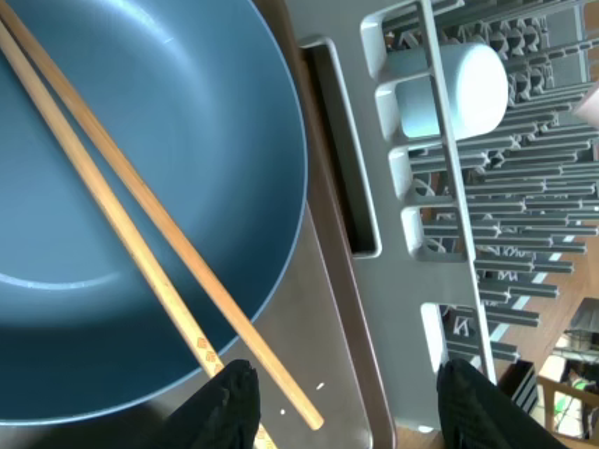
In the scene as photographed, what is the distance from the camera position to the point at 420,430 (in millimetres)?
354

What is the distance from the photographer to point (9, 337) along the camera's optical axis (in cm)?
19.1

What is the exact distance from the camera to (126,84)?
0.230 meters

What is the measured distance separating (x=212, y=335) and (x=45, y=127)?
116 millimetres

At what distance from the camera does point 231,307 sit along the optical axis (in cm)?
20.9

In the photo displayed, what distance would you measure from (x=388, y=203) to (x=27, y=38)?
0.679 ft

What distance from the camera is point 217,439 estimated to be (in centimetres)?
7.2

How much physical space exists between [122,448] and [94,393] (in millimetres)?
68

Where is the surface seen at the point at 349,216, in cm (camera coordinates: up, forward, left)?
(0.6, 32.3, -3.6)

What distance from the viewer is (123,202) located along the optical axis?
0.226 meters

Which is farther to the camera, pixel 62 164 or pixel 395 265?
pixel 395 265

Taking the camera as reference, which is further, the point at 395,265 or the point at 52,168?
the point at 395,265

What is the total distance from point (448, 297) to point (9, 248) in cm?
23.9

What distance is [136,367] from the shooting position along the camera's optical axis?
0.650ft

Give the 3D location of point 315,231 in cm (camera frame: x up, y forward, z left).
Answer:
(-0.5, 31.8, -1.2)

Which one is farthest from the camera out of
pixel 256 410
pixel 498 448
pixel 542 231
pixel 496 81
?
pixel 542 231

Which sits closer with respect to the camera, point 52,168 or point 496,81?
point 52,168

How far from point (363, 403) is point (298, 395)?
0.515 ft

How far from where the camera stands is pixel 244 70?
0.240 metres

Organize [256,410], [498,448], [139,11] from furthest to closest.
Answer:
1. [139,11]
2. [256,410]
3. [498,448]

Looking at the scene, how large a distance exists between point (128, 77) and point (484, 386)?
0.218 m

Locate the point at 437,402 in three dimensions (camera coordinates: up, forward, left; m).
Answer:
(-0.132, 0.329, -0.103)

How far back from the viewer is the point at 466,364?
0.085 m
